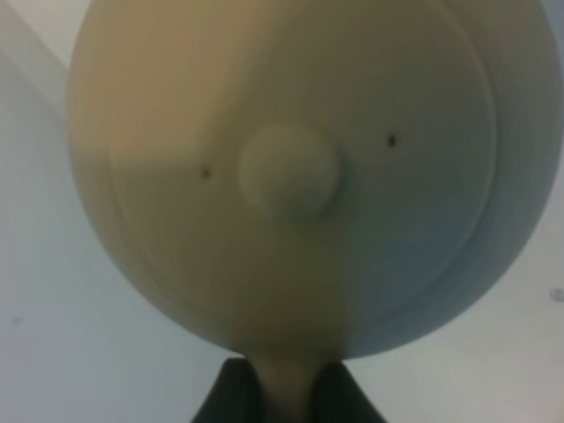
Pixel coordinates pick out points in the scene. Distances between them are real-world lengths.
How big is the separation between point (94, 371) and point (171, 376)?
52 millimetres

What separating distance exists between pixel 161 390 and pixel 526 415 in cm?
22.2

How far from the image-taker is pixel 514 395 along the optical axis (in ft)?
1.013

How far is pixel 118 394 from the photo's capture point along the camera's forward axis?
395 millimetres

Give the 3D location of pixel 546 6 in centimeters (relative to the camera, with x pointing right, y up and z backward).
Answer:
(6.8, 5.2, -16.5)

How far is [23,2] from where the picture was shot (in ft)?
1.033

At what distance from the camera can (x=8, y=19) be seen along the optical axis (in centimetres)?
33.3

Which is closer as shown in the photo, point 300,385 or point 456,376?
point 300,385

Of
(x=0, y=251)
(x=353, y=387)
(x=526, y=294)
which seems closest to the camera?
(x=353, y=387)

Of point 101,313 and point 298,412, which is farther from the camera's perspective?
point 101,313

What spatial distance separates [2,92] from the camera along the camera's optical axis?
0.354 metres

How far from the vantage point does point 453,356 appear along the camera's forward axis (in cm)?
31.9

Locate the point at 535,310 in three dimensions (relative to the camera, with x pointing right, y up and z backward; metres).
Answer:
(0.102, -0.040, -0.257)

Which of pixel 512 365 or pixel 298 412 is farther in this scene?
pixel 512 365

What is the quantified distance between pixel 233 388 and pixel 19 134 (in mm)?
301

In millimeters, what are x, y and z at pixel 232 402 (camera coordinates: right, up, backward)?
(-8, -31, -101)

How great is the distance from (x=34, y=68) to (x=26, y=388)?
0.185m

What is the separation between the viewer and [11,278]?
0.359 meters

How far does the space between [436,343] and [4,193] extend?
0.250 m

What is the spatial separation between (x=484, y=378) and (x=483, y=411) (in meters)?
0.032

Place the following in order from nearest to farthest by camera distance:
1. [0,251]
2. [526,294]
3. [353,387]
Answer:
[353,387], [526,294], [0,251]

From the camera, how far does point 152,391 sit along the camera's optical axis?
407 mm

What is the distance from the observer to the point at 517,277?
250 mm
